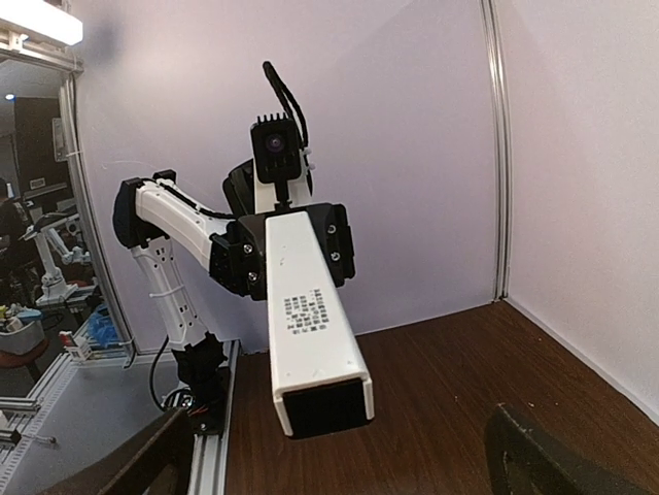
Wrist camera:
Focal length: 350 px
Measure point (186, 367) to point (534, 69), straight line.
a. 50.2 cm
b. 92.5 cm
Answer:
b.
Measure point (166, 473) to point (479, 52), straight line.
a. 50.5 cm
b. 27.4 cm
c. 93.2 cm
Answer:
c.
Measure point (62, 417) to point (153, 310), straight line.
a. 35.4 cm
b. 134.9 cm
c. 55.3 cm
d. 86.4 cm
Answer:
a.
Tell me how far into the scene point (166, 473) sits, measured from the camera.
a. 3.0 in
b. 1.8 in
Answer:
a.
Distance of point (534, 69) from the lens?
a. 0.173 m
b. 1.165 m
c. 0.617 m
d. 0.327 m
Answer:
c.
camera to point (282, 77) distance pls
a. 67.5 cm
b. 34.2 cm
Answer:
a.
